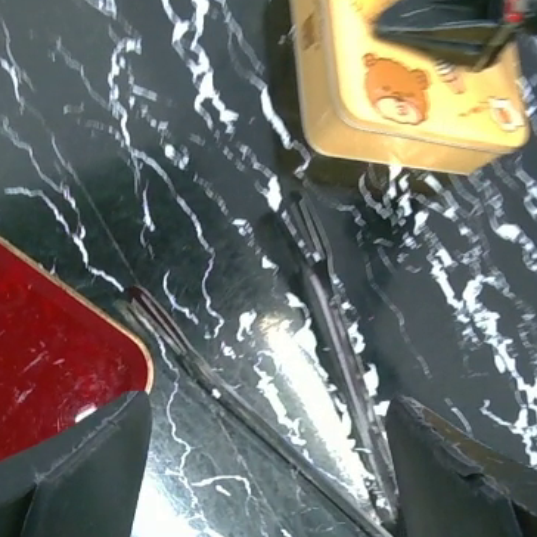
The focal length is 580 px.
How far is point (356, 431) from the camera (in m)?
0.432
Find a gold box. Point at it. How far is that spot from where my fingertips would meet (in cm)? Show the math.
Where the fingertips would meet: pixel (269, 412), depth ≈ 14.9 cm
Gold box: pixel (381, 102), depth ≈ 40.8 cm
Ahead = object depth - fingertip depth = 40.8 - 14.9 = 25.9 cm
Right of the fingertips ≈ 7.6 cm
Down from the fingertips ≈ -18.6 cm
Total distance = √(ahead² + right² + down²) = √(25.9² + 7.6² + (-18.6)²) = 32.8 cm
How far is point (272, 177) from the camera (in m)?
0.437
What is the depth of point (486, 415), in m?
0.488
